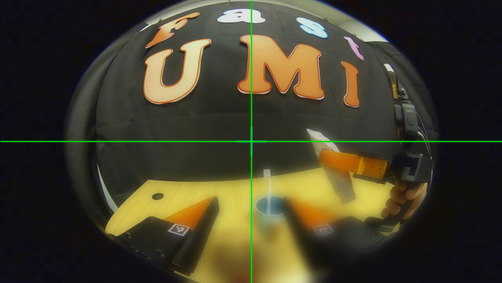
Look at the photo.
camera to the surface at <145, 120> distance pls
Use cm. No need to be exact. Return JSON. {"result_cm": 39}
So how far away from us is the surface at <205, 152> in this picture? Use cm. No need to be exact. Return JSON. {"result_cm": 49}
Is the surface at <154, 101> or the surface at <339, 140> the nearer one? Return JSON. {"result": "surface at <154, 101>"}
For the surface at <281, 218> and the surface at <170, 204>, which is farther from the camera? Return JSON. {"result": "surface at <170, 204>"}
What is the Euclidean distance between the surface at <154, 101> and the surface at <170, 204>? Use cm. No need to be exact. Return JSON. {"result_cm": 47}
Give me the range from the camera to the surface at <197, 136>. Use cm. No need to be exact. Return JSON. {"result_cm": 46}
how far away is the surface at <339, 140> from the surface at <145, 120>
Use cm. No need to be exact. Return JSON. {"result_cm": 96}
